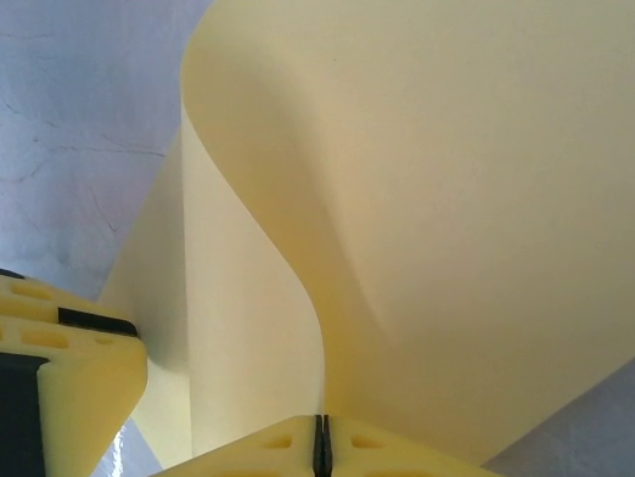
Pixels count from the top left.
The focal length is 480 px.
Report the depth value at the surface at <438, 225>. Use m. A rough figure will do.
0.08 m, roughly.

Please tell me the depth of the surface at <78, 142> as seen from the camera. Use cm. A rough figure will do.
Around 15 cm.

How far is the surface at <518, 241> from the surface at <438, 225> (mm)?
Around 14 mm, point to point.

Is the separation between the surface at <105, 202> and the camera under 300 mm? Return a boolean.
True

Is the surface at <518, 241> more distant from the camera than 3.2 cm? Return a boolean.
True

